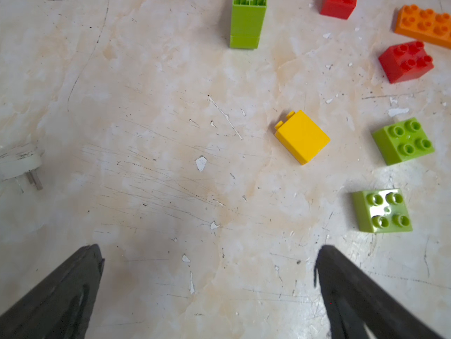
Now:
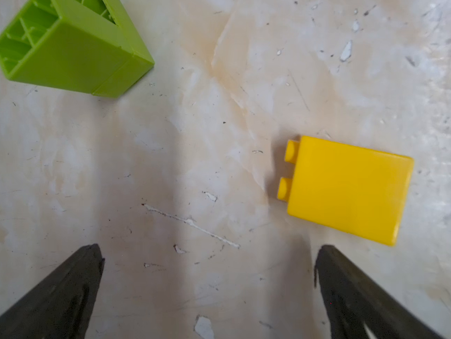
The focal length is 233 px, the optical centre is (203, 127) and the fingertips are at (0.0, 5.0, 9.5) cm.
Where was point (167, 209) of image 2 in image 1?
[219, 105]
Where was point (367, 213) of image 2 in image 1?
[305, 146]
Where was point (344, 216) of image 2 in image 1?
[298, 144]
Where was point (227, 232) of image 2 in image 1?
[241, 131]
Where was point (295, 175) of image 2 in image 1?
[287, 121]
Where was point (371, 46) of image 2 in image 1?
[338, 105]
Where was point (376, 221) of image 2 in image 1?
[307, 152]
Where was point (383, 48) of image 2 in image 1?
[341, 108]
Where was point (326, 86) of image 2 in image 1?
[315, 106]
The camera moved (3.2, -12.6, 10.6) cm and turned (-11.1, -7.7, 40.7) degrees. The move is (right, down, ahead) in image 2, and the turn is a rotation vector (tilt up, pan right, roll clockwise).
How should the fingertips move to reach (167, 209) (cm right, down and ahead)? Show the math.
Same point in image 1: (219, 105)
Lens distortion: small
Without the rotation = (219, 105) rotated by (11.1, 7.7, -40.7) degrees = (214, 45)
Shift in y = 45 - 209 = -164 px
Pixels from centre = 45 - 127 = -82 px
Depth = (focal length * move down - pixels from centre * move ahead) / shift = (233 * (-12.6) - (-82) * 10.6) / (-164) = (-2935.8 - (-869.2)) / (-164) = -2066.6 / (-164) = 12.6 cm
Right of the camera ≈ -1.9 cm
Down from the camera ≈ 4.2 cm
From the fingertips = (right, down, depth) - fingertips = (-1.9, 4.2, 12.6) - (0.0, 5.0, 9.5) = (-1.9, -0.8, 3.1) cm
Between the fingers? no
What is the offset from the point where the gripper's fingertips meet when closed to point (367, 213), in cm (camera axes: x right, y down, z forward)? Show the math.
Same point in image 1: (305, 146)
Lens distortion: small
Without the rotation = (305, 146) rotated by (11.1, 7.7, -40.7) degrees = (316, 14)
Shift in y = 14 - 213 = -199 px
Pixels from centre = 14 - 127 = -113 px
Depth = (focal length * move down - pixels from centre * move ahead) / shift = (233 * (-12.6) - (-113) * 10.6) / (-199) = (-2935.8 - (-1197.8)) / (-199) = -1738 / (-199) = 8.7 cm
Right of the camera ≈ 6.2 cm
Down from the camera ≈ 3.0 cm
From the fingertips = (right, down, depth) - fingertips = (6.2, 3.0, 8.7) - (0.0, 5.0, 9.5) = (6.2, -2.0, -0.8) cm
Between the fingers? no
